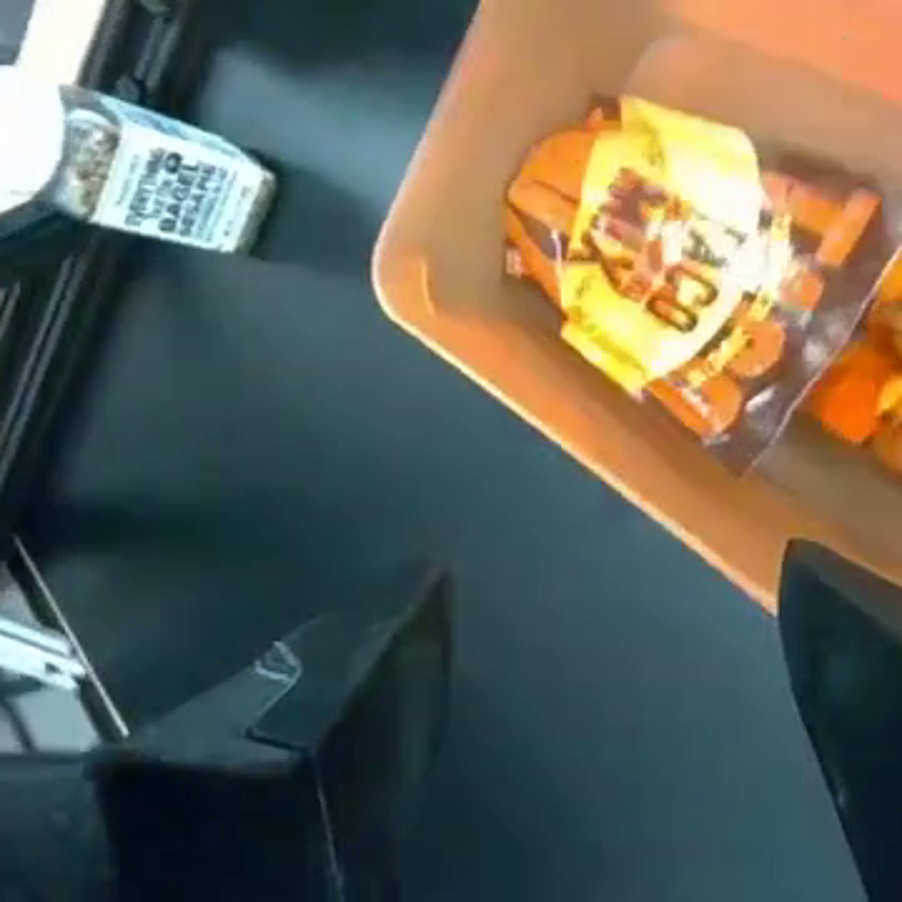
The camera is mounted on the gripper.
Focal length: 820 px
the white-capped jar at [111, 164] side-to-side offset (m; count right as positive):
-0.184
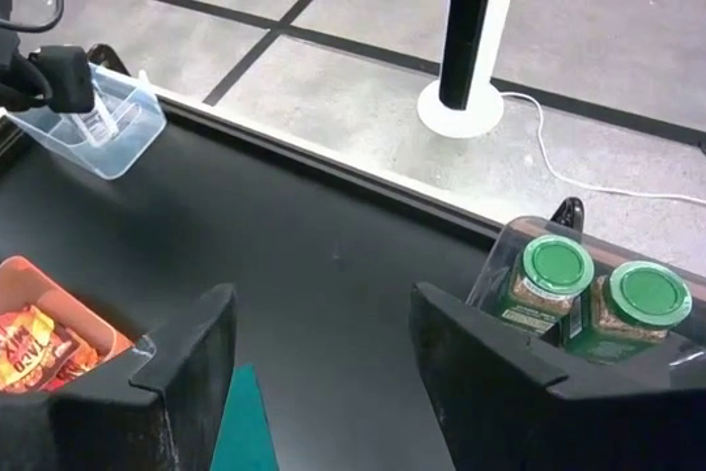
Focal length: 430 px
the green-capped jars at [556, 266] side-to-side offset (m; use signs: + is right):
+0.172
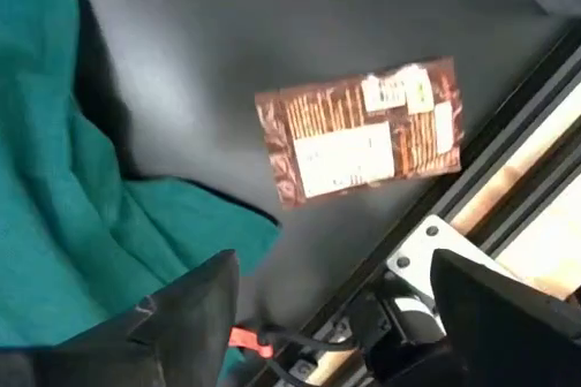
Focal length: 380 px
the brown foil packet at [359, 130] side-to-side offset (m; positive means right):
+0.023
